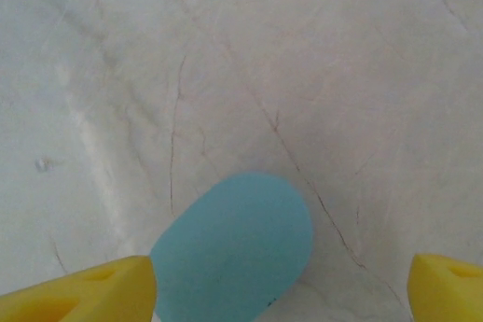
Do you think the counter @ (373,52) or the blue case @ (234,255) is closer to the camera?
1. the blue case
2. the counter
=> 1. the blue case
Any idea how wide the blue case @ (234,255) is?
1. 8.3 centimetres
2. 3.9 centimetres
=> 2. 3.9 centimetres
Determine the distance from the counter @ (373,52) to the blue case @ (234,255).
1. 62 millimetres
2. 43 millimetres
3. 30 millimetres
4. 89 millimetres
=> 4. 89 millimetres
